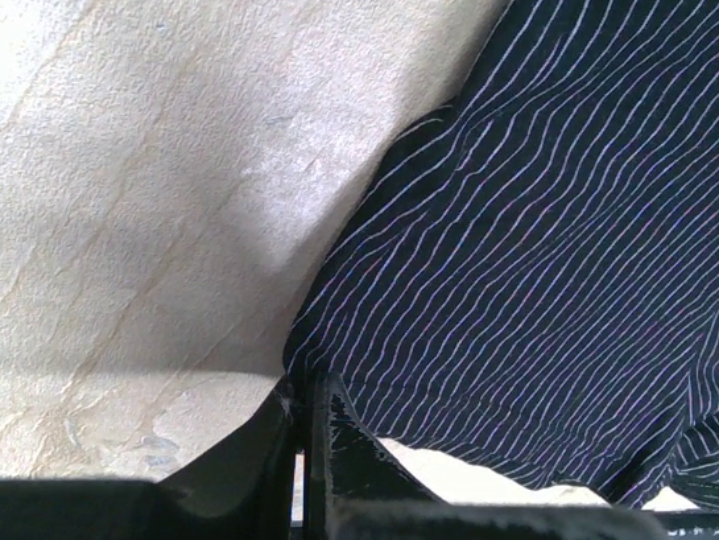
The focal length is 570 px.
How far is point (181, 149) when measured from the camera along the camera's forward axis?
0.371 ft

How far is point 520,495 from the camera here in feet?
0.77

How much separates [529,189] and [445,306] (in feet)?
0.13

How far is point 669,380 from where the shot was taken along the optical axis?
21.8 centimetres

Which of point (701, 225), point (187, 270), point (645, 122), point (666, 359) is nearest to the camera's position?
point (187, 270)

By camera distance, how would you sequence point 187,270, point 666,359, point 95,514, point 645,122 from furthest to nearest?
point 666,359, point 645,122, point 187,270, point 95,514

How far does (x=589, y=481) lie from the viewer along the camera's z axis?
0.24m

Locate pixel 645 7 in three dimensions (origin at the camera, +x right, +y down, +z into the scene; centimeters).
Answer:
(6.4, -5.8, 12.9)

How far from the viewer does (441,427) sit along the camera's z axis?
193 mm

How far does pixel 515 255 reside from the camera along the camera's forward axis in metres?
0.16

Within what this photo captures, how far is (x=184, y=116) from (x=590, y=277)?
0.13 meters

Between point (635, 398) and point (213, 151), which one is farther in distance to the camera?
point (635, 398)

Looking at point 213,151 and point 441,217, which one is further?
point 441,217

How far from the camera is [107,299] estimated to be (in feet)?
0.41

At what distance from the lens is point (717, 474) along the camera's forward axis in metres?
0.28

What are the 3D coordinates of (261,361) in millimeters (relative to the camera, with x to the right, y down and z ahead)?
(-26, 25, 152)

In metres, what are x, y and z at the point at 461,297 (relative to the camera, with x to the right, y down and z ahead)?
(0.029, 0.008, 0.163)

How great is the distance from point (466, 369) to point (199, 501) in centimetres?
12.5

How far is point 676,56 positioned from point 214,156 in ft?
0.37

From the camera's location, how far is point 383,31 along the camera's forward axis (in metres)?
0.11

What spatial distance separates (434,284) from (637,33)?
0.08m

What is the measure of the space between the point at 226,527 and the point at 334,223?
0.318ft

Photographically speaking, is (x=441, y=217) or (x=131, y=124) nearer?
(x=131, y=124)
